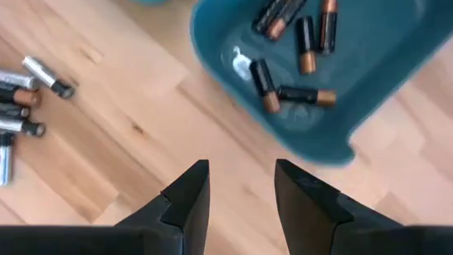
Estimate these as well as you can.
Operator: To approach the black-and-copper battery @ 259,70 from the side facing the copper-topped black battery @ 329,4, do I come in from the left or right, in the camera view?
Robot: Right
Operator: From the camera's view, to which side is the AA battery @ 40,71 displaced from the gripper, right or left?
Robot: Left
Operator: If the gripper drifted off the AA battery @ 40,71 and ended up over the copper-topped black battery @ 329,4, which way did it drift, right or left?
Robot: Right
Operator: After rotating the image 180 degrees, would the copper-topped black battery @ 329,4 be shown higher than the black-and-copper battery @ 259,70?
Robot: No
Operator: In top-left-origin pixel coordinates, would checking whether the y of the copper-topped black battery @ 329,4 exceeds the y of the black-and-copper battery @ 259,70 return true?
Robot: No
